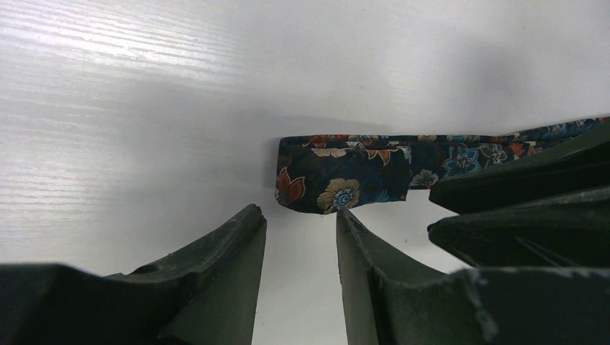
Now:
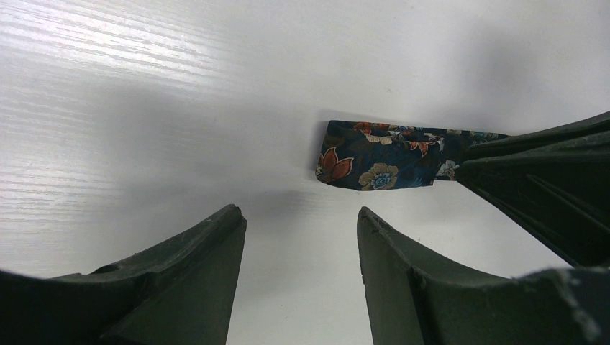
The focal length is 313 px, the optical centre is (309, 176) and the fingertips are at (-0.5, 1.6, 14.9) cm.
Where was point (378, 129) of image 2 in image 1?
[335, 141]
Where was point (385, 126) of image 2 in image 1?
[343, 137]
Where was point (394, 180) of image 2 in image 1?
[357, 194]
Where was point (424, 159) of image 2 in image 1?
[388, 168]
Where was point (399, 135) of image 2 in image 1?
[359, 145]
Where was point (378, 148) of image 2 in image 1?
[331, 162]
